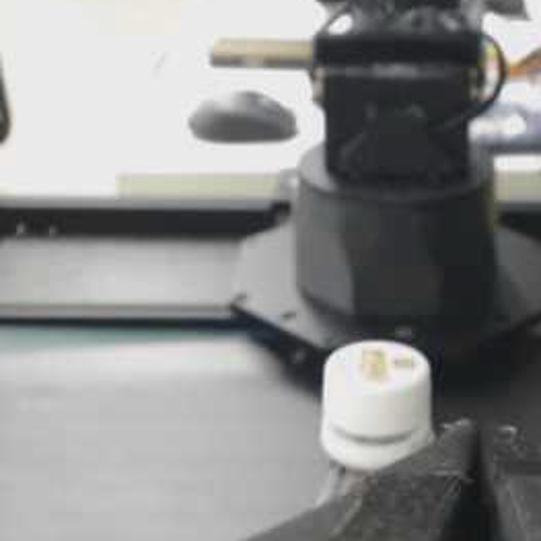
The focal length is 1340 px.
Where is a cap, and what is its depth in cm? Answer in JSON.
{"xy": [377, 404], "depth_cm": 38.1}
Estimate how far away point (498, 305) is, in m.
0.854
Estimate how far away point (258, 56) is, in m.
1.374
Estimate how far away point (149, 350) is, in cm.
82.9
